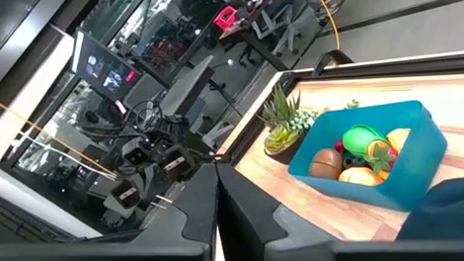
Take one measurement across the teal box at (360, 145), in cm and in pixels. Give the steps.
True size ≈ 19.0 cm
Edges: (307, 134), (439, 162)
Size in the image = √((439 − 307)² + (162 − 134)²) = 135 px
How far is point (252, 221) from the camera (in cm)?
6.6
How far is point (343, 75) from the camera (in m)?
0.68
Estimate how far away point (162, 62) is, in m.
3.89
